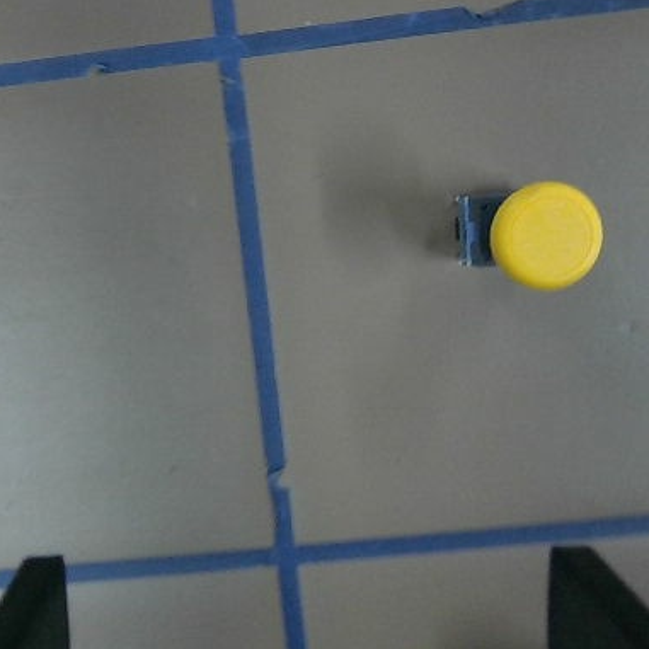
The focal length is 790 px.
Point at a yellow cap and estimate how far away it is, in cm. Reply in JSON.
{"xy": [549, 225], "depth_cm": 28.2}
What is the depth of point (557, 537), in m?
0.373
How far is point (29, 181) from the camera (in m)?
0.364
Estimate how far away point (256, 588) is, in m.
0.386
